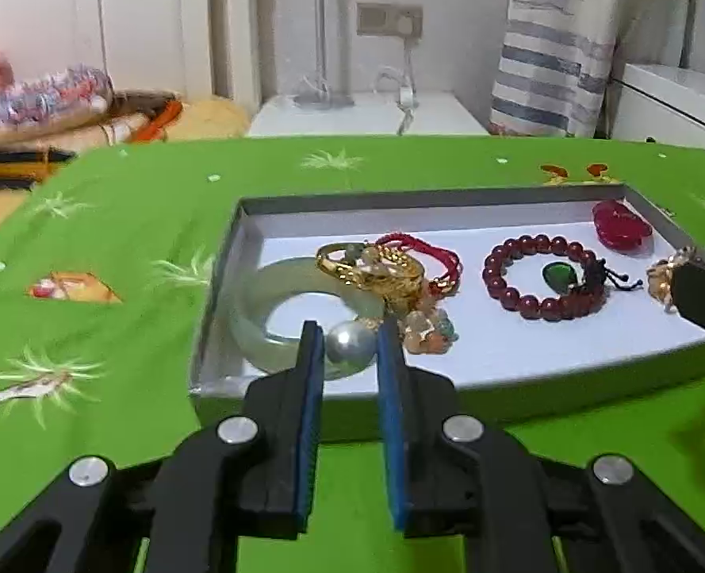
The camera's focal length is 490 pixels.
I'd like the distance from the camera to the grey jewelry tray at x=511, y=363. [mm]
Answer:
227 mm from the camera.
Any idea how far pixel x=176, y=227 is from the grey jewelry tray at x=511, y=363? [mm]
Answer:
246 mm or so.
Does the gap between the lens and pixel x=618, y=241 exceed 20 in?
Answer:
no
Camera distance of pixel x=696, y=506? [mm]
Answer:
Somewhere near 151 mm.
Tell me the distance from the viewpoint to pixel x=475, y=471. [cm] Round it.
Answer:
Looks like 8 cm.
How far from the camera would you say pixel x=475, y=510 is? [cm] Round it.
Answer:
Pixel x=475, y=510 sits about 7 cm away.
